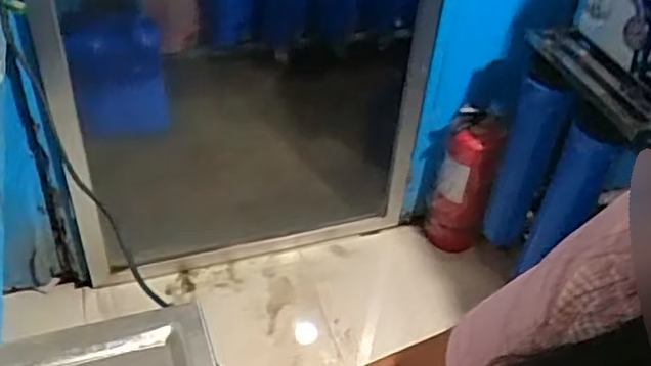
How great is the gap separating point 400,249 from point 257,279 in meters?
0.454

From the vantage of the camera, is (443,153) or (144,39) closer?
(443,153)

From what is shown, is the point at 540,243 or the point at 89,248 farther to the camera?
the point at 89,248

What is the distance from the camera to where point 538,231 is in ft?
5.012

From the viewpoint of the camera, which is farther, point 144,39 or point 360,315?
point 144,39

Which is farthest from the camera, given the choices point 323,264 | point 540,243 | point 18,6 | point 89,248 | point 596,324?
point 323,264

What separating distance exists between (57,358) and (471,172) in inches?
55.48

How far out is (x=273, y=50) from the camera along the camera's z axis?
8.499 ft

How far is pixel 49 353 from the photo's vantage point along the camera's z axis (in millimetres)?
606

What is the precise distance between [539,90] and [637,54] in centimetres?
23.5

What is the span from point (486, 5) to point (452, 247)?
0.703 metres

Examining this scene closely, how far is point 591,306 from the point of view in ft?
0.914

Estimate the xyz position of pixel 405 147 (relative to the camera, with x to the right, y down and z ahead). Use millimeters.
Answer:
(228, -100, 1895)

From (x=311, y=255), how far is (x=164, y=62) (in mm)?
969

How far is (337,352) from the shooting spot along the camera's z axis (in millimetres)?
1670

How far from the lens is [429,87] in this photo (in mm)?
1766

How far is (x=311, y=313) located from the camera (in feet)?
5.712

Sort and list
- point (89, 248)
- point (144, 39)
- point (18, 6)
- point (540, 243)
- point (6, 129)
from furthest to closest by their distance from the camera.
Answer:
point (144, 39)
point (89, 248)
point (540, 243)
point (6, 129)
point (18, 6)

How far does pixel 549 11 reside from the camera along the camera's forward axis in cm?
150.8

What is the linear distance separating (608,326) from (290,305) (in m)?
1.569

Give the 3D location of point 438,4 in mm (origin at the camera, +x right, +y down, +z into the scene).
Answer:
(266, -421, 1571)

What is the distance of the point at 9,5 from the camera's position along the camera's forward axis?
1172mm

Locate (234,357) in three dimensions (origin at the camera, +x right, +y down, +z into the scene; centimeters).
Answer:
(-22.2, 42.8, 163.4)
